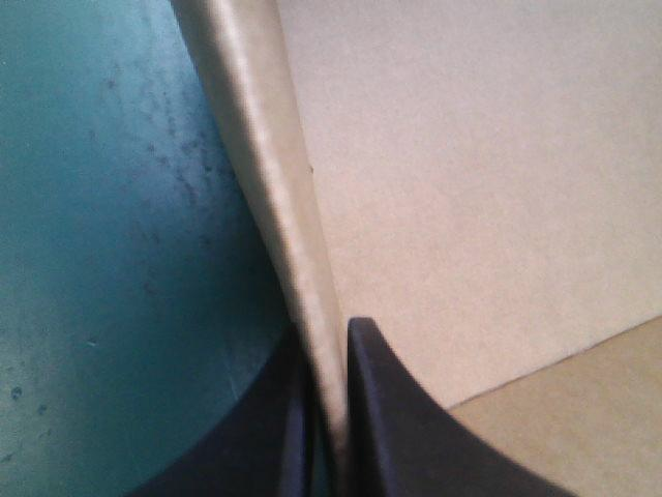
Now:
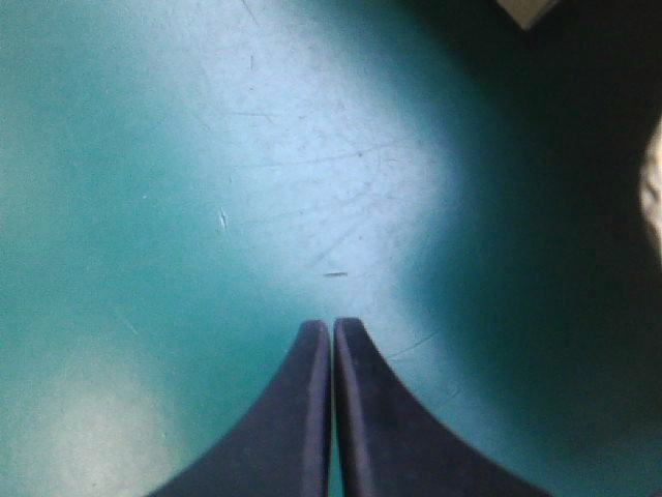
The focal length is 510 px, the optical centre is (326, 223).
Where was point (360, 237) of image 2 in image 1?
out of view
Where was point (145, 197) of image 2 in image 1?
out of view
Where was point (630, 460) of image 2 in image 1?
out of view
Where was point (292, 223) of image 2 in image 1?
out of view
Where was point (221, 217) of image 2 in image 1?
out of view
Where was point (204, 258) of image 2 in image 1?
out of view
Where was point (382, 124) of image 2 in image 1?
out of view
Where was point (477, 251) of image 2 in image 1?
out of view
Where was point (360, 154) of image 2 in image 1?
out of view
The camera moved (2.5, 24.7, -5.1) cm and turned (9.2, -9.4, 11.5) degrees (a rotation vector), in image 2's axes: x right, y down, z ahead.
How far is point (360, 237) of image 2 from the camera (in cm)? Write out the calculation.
In image 1: out of view, so can't triangulate
Estimated depth ~ 20.9 cm
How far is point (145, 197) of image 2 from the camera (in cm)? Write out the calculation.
In image 1: out of view, so can't triangulate
Estimated depth ~ 20.8 cm
